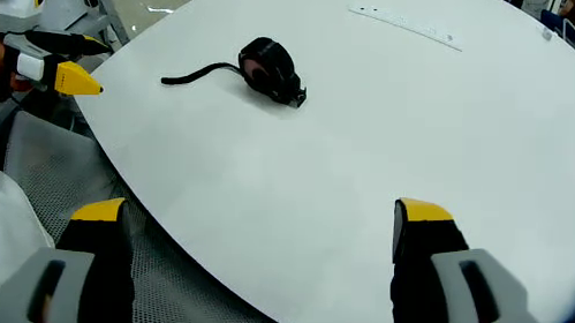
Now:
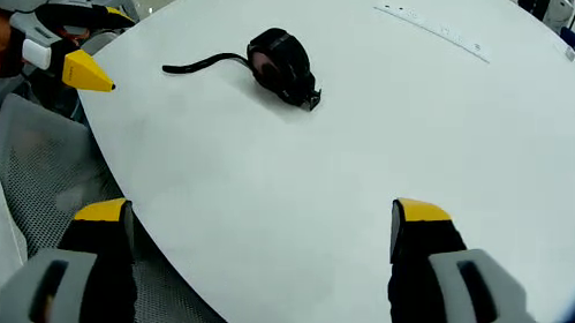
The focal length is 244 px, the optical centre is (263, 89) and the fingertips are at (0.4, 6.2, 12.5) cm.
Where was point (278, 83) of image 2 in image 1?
[268, 85]
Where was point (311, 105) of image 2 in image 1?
[298, 102]
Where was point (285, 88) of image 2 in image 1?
[274, 89]
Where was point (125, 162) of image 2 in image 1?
[134, 168]
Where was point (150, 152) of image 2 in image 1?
[157, 156]
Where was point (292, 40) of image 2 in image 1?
[277, 47]
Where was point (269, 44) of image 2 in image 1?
[257, 51]
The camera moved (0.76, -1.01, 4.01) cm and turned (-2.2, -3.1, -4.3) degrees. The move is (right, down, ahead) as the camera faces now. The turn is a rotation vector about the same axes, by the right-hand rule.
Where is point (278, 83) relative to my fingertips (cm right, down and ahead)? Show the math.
Same point in image 1: (268, 85)
Lens distortion: small
Without the rotation = (268, 85) rotated by (2.2, 3.1, 4.3) degrees = (282, 76)
Shift in y = 76 − 83 = -7 px, too small to triangulate
Depth ≈ 30.8 cm
Right of the camera = (x − centre x) × depth ÷ focal length = (278 − 263) × 30.8 ÷ 244 = 1.9 cm
Down from the camera = (y − centre y) × depth ÷ focal length = (83 − 89) × 30.8 ÷ 244 = -0.8 cm
From the fingertips = (right, down, depth) − fingertips = (1.9, -0.8, 30.8) − (0.4, 6.2, 12.5) = (1.5, -7.0, 18.3) cm
Would closing now pinch that exact spot? no
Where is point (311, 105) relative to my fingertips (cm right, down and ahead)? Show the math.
Same point in image 1: (298, 102)
Lens distortion: small
Without the rotation = (298, 102) rotated by (2.2, 3.1, 4.3) degrees = (311, 96)
Shift in y = 96 − 105 = -9 px, too small to triangulate
Depth ≈ 31.0 cm
Right of the camera = (x − centre x) × depth ÷ focal length = (311 − 263) × 31.0 ÷ 244 = 6.1 cm
Down from the camera = (y − centre y) × depth ÷ focal length = (105 − 89) × 31.0 ÷ 244 = 2.0 cm
From the fingertips = (right, down, depth) − fingertips = (6.1, 2.0, 31.0) − (0.4, 6.2, 12.5) = (5.7, -4.2, 18.5) cm
Would closing now pinch that exact spot? no
